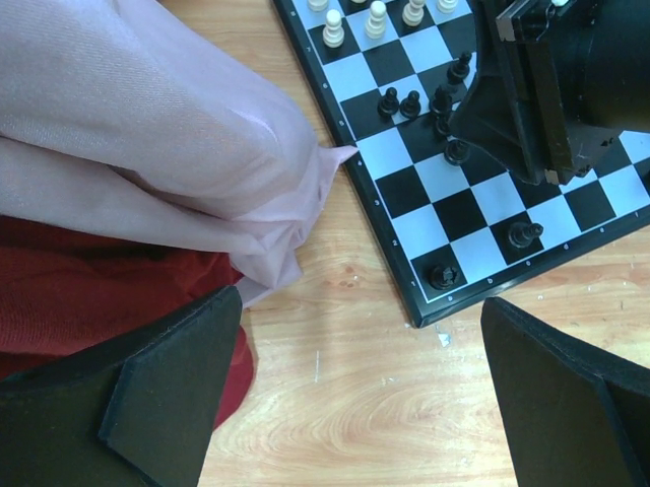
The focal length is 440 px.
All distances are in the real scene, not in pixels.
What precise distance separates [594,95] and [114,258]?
0.618 ft

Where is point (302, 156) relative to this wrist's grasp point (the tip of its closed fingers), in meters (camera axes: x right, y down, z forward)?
(-0.022, -0.059, 0.049)

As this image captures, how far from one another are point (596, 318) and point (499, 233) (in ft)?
0.335

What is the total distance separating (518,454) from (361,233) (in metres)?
0.229

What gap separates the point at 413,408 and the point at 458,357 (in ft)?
0.160

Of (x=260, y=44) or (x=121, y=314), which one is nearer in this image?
(x=121, y=314)

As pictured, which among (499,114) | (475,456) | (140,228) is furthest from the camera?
(475,456)

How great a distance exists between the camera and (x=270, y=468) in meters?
0.304

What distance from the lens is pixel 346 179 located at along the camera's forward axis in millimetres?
334

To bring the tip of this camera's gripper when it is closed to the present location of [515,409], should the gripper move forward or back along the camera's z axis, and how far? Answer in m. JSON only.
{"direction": "back", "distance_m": 0.038}

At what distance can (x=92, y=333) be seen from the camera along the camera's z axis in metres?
0.128

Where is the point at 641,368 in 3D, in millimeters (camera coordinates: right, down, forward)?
(62, 25, 80)

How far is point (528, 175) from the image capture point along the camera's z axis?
21.7cm

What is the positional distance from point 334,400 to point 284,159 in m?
0.203

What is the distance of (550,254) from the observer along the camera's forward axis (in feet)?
1.005

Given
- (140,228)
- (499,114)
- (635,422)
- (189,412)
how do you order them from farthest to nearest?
(499,114) → (140,228) → (189,412) → (635,422)

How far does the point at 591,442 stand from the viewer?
7.3 cm

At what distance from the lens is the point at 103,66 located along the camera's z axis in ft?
0.263

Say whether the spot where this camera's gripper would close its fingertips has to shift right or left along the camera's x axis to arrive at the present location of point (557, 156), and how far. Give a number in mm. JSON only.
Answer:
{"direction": "right", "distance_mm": 93}

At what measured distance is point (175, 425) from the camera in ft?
0.339

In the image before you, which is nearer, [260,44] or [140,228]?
[140,228]

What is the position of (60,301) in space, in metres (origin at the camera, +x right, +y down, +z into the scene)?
(-0.067, 0.015, 0.116)

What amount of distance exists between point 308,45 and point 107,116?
0.281 meters

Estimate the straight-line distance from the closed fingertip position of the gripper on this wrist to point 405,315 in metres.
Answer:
0.179

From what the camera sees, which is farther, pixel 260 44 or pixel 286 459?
pixel 260 44

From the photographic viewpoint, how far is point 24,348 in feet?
0.374

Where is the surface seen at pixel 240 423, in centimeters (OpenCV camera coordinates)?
(-5.8, 12.6, 30.9)
